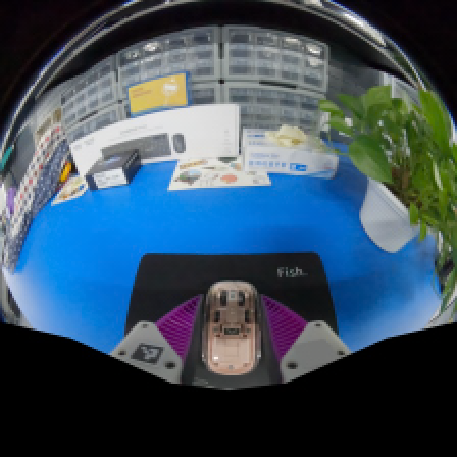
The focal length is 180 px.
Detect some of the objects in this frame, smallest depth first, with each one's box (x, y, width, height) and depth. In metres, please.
black mouse pad: [124, 253, 215, 82]; 0.211 m
yellow box: [129, 71, 61, 45]; 0.292 m
small black box: [86, 149, 55, 41]; 0.339 m
clear plastic drawer cabinet: [122, 82, 100, 36]; 0.351 m
clear plastic drawer cabinet: [222, 82, 102, 51]; 0.385 m
sticker sheet: [169, 157, 102, 33]; 0.385 m

